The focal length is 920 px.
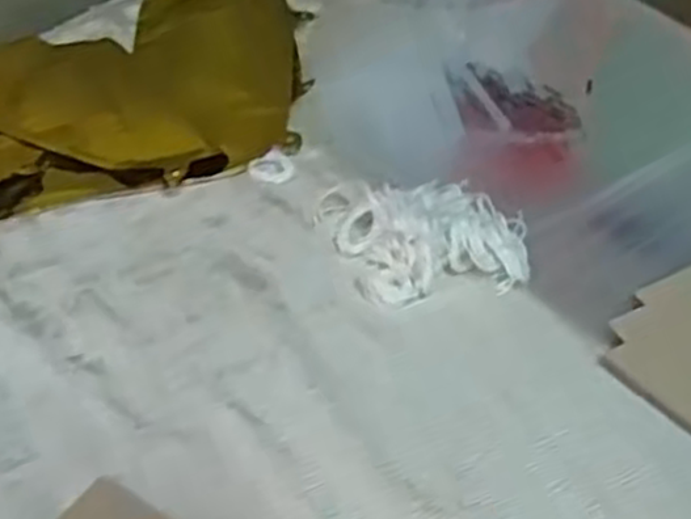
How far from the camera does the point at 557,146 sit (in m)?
0.59

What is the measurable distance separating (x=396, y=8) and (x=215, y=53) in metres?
0.13

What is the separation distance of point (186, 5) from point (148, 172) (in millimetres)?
190

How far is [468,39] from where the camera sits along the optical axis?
66.4 cm

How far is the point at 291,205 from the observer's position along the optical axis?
1.875 feet

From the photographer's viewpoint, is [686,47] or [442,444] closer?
[442,444]

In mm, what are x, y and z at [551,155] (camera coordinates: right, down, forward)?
(121, -60, 593)

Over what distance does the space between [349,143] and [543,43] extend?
0.511ft

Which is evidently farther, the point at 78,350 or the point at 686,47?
the point at 686,47

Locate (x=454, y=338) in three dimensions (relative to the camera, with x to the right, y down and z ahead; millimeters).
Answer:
(56, 43, 498)

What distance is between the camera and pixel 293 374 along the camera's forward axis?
1.581 feet

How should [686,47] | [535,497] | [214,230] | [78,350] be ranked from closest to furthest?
[535,497], [78,350], [214,230], [686,47]

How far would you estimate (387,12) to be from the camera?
0.68 m

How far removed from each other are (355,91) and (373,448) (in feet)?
0.88

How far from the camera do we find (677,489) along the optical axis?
0.42 meters

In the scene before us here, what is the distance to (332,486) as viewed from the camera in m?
0.43

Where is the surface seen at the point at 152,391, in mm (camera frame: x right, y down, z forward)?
(-101, 69, 470)

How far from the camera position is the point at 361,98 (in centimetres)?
62.2

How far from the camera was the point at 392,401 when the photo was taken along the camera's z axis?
0.47 meters

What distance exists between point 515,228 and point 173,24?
331mm

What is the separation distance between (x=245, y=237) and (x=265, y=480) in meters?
0.17

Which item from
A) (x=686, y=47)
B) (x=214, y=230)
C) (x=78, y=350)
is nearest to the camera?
(x=78, y=350)
